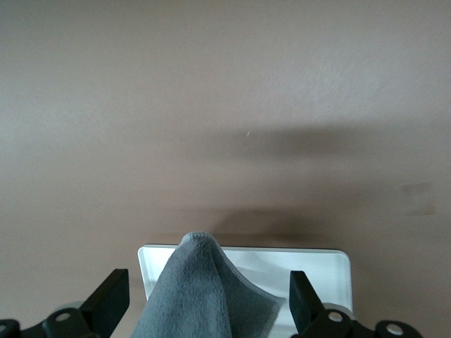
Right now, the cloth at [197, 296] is 1.8 inches from the gripper tips.
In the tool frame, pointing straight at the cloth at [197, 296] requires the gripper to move down.
